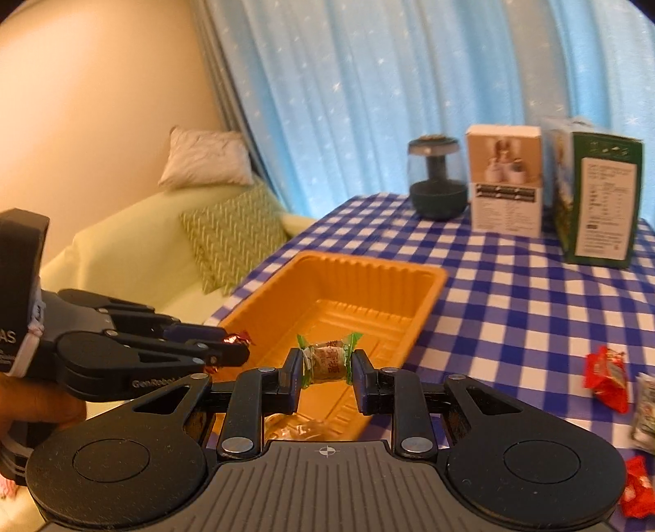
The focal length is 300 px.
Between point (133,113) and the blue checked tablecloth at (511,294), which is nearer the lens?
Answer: The blue checked tablecloth at (511,294)
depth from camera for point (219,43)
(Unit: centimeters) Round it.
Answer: 110 centimeters
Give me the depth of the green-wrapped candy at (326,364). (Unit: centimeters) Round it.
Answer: 14 centimeters
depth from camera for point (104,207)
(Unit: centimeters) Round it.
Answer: 116 centimeters
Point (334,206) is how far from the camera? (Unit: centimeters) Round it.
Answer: 132 centimeters
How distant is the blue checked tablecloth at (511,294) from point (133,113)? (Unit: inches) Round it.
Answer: 67 inches
